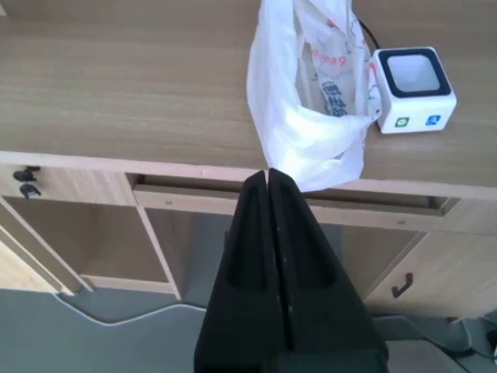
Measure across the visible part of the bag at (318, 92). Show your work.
Physical size ≈ 18.8 cm
Endpoints: (246, 92), (378, 92)
Size in the image = 378 − 246 = 132 px
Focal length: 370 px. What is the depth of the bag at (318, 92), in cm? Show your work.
Distance from the camera = focal length × physical size ÷ size in the image = 370 × 18.8 ÷ 132 = 52.7 cm
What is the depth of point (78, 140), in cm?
53.0
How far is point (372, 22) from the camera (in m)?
0.707
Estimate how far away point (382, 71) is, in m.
0.526
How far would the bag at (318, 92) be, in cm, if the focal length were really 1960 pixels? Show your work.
Distance from the camera = focal length × physical size ÷ size in the image = 1960 × 18.8 ÷ 132 = 279.2 cm
